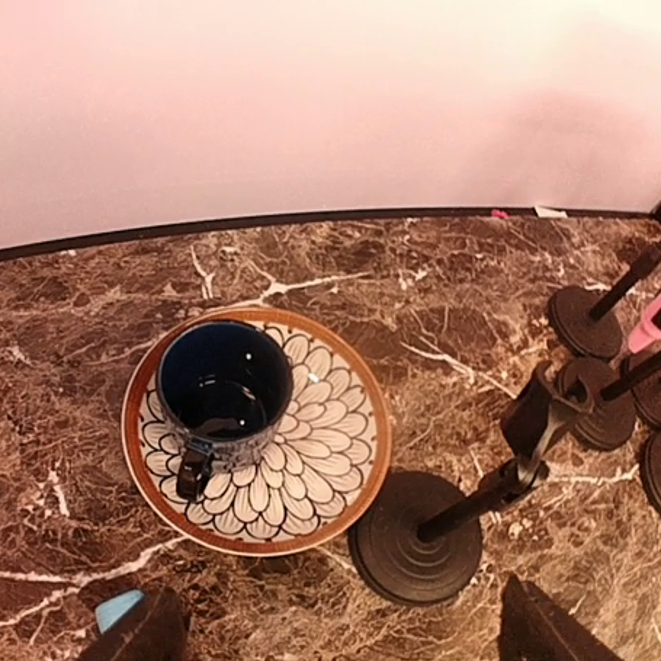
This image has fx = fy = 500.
Prompt: Which way along the image's horizontal axis does the dark cup need to go to meet the stand near x=416, y=544? Reply with left or right.
Response: right

Prompt: Direction check: does moving the stand near x=416, y=544 to the patterned saucer near x=315, y=480 mean going left or right in the image?
Response: left

Prompt: If the gripper moves 20 cm forward, will its fingertips overshoot the patterned saucer near x=315, y=480? Reply YES or NO.
Response: NO.

